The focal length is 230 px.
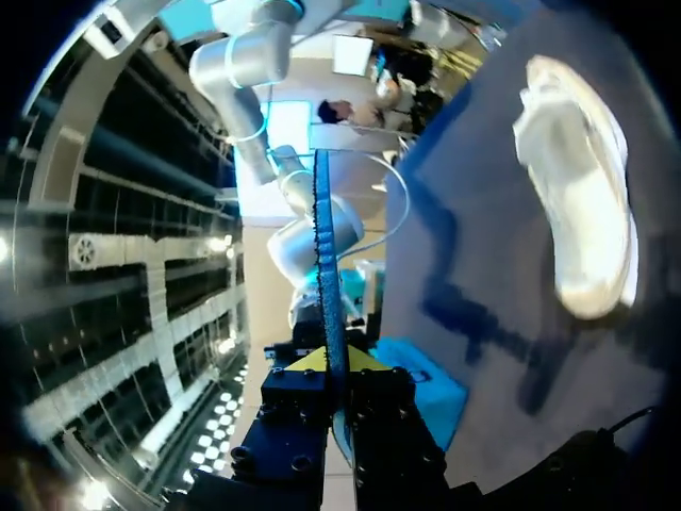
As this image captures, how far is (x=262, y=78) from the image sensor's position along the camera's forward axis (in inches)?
10.95

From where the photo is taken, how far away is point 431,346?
0.517 meters

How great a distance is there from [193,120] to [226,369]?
293.54 inches

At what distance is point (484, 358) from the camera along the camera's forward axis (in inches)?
12.24

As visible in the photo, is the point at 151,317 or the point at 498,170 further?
the point at 151,317

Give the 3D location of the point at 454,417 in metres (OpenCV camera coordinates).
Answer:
(0.233, 0.314, 0.324)

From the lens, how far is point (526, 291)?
24.0 centimetres

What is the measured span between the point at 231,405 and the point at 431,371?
22.033ft

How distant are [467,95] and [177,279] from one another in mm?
5941

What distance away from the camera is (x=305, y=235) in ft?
1.342

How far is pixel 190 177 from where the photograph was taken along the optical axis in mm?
4564

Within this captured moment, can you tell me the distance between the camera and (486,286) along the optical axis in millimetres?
335

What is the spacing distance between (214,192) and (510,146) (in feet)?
22.229

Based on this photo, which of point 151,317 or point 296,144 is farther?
point 151,317

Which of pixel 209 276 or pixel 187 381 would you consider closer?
pixel 187 381

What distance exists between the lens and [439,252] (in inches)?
20.42

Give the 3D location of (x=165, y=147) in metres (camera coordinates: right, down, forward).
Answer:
(-3.918, -2.565, 3.474)
